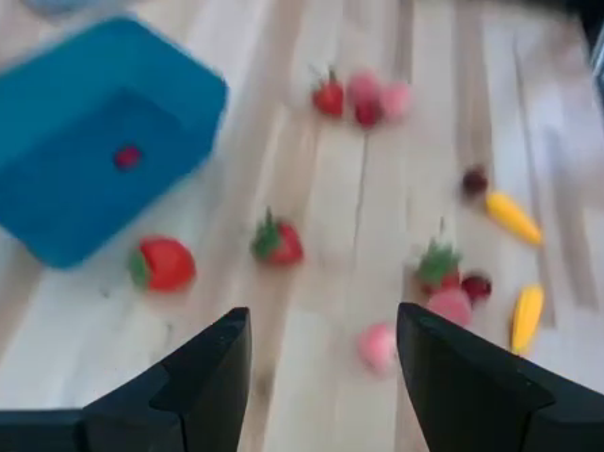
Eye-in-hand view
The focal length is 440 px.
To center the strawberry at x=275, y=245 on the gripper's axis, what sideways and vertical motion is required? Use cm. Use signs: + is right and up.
(-1.6, -5.3)
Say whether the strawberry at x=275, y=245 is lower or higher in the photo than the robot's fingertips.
Higher.
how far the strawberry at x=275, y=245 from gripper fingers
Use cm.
21.5
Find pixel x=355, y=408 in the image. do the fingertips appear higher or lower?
Higher.
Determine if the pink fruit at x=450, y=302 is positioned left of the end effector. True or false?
False.
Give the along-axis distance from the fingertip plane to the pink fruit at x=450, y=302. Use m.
0.197
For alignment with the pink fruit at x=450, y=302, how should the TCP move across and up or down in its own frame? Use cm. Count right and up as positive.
(11.5, -9.5)
